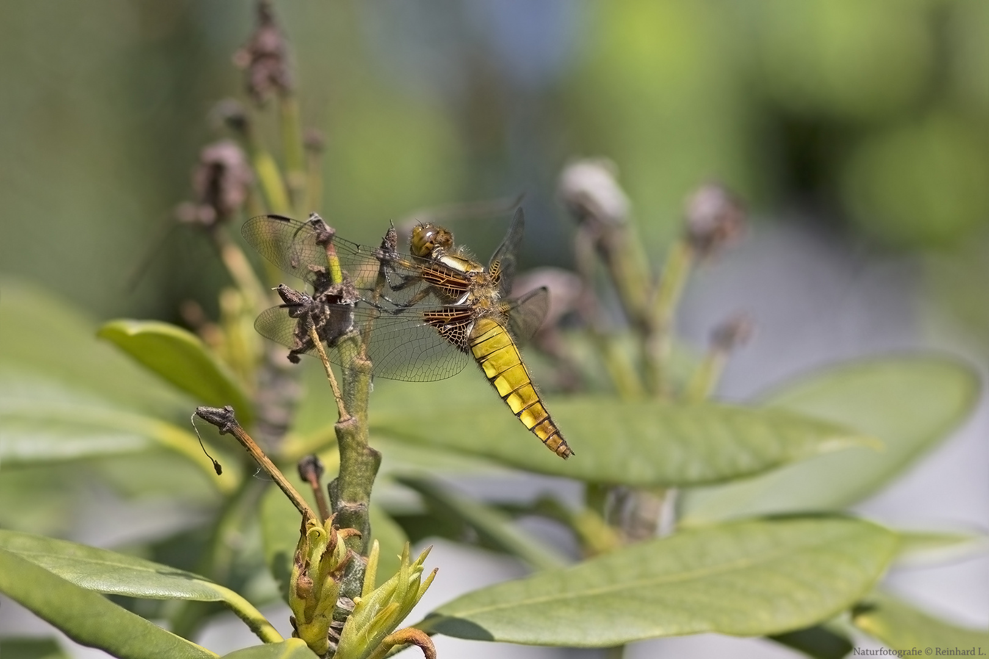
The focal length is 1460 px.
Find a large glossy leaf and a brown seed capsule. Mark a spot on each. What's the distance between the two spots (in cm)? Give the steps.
Large glossy leaf: pixel (620, 437), depth ≈ 25.9 cm
Brown seed capsule: pixel (217, 185), depth ≈ 27.0 cm
Offset across the image ≈ 8.7 cm
Depth offset = 27.0 - 25.9 = 1.1 cm
Straight-line distance = √(offset across the image² + depth offset²) = √(8.7² + 1.1²) = 8.8 cm
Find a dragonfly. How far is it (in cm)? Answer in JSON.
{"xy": [408, 306], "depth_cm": 25.1}
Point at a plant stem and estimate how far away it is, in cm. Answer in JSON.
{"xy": [355, 451], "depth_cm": 20.4}
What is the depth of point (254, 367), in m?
0.283
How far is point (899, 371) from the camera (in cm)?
32.9
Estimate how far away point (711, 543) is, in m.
0.244
